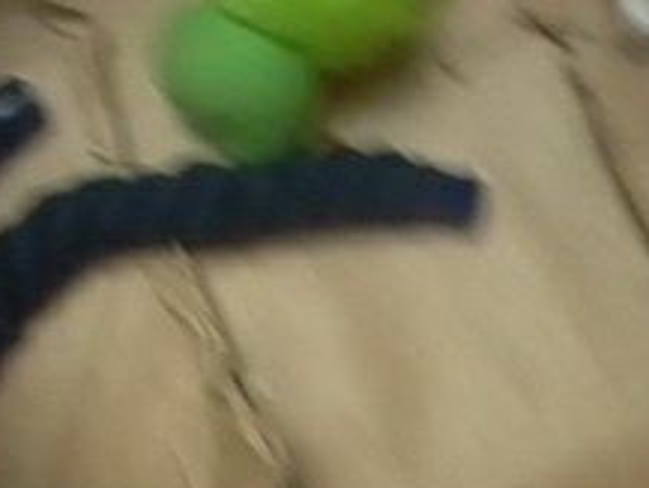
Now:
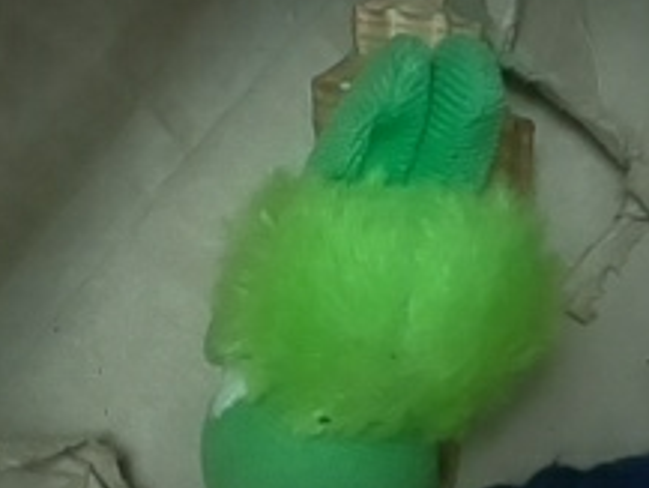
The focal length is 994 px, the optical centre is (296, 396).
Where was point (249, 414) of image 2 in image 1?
out of view
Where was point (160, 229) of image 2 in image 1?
out of view
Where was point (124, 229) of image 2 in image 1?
out of view
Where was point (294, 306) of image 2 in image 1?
out of view
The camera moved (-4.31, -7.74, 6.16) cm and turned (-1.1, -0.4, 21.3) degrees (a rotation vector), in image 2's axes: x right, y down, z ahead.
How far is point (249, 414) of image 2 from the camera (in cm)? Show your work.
In image 1: out of view, so can't triangulate
Estimated depth: about 14.5 cm
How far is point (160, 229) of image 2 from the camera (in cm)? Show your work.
In image 1: out of view, so can't triangulate
Estimated depth: about 17.8 cm
